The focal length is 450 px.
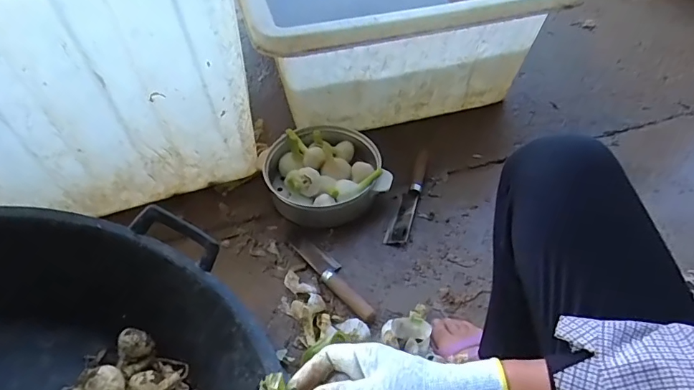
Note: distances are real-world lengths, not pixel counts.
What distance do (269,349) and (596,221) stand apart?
1.533 ft

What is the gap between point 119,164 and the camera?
2.641 ft

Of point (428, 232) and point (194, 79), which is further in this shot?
point (428, 232)

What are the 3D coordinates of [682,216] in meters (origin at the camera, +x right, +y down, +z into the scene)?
(0.659, 0.043, 0.892)

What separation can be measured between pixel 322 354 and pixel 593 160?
31.6 cm

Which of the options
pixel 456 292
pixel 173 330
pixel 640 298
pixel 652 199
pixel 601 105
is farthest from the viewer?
pixel 601 105

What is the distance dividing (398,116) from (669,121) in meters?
0.645

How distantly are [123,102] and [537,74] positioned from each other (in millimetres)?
918

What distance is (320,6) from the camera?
1.400m

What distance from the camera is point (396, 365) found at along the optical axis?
1.229ft

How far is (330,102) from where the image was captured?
939 mm

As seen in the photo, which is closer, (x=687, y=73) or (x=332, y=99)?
(x=332, y=99)

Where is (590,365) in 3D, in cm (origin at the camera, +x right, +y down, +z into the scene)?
(18.9, 13.3, 35.2)

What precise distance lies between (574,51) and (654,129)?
0.885 feet

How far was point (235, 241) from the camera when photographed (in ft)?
2.877

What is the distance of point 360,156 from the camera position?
959 mm

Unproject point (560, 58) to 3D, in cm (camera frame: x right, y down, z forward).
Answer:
(52.9, -33.9, 112.6)

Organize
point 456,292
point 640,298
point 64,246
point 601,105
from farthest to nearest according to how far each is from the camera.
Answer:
point 601,105, point 456,292, point 64,246, point 640,298

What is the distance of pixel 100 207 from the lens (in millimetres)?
869

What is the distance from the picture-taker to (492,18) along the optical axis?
2.578 ft

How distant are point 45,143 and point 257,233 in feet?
1.246

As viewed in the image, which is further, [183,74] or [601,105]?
[601,105]

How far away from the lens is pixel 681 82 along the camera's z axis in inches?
45.35
